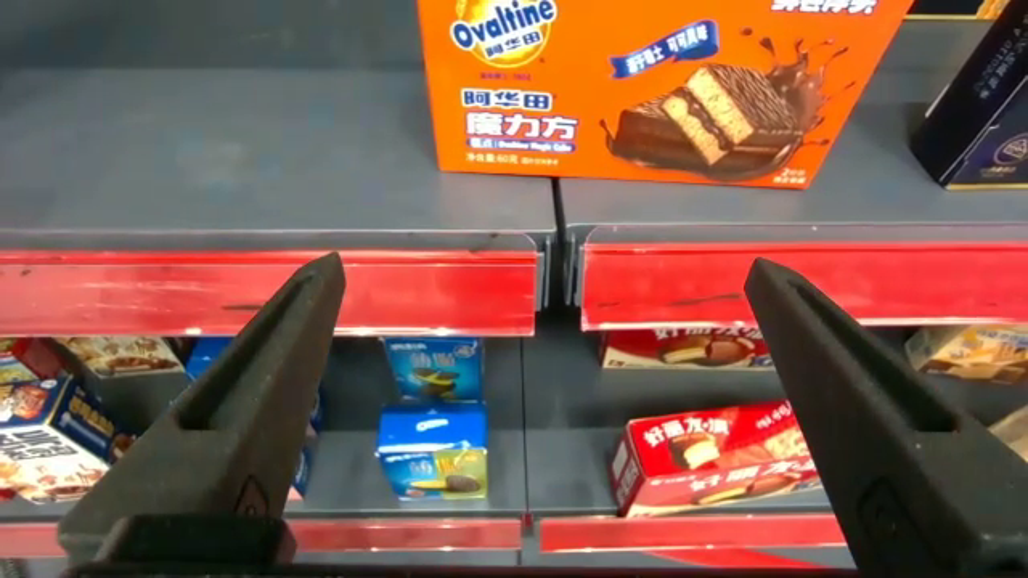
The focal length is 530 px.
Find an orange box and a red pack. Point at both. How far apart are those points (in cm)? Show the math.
Orange box: at (677, 90), depth: about 20.9 cm
Red pack: at (697, 458), depth: about 46.3 cm
Gap across the image: about 25.0 cm
Depth gap = 46.3 - 20.9 = 25.4 cm
Straight-line distance = sqrt(gap across the image^2 + depth gap^2) = sqrt(25.0^2 + 25.4^2) = 35.6 cm
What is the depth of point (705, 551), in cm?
55.0
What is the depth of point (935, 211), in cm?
23.4
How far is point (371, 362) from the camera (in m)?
0.64
